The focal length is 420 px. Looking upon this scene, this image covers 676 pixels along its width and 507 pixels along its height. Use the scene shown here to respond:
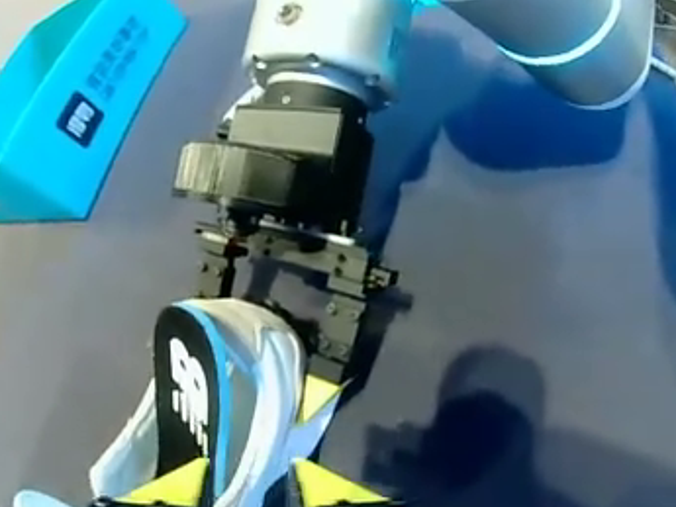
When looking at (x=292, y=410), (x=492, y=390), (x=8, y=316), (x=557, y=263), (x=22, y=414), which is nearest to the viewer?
(x=292, y=410)

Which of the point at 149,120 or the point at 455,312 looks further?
the point at 149,120

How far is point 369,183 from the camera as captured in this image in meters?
0.335

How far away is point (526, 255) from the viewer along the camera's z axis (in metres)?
0.275

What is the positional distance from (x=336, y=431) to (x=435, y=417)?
6.8cm

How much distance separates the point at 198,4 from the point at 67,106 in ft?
1.082

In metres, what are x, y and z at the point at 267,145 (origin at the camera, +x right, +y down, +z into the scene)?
(-0.035, -0.057, 0.212)

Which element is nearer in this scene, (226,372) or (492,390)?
(226,372)

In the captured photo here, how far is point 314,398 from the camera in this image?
223mm

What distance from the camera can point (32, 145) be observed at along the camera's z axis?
1.140 feet

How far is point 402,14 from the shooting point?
0.708 ft

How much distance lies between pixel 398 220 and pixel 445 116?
0.111 meters

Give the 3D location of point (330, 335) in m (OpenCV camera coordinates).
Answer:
(-0.004, 0.045, 0.225)

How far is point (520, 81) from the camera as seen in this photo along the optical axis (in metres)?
0.338

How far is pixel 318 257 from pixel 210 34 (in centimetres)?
46.7

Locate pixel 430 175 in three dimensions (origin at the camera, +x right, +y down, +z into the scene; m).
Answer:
(0.075, -0.063, 0.323)

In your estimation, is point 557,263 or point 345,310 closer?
point 345,310

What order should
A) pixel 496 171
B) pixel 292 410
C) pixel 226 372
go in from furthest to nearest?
pixel 496 171 > pixel 292 410 > pixel 226 372

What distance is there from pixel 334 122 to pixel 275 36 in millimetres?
61

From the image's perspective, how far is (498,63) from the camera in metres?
0.352

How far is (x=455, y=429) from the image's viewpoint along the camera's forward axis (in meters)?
0.241

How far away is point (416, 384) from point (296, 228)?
129 mm

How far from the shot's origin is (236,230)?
239 mm
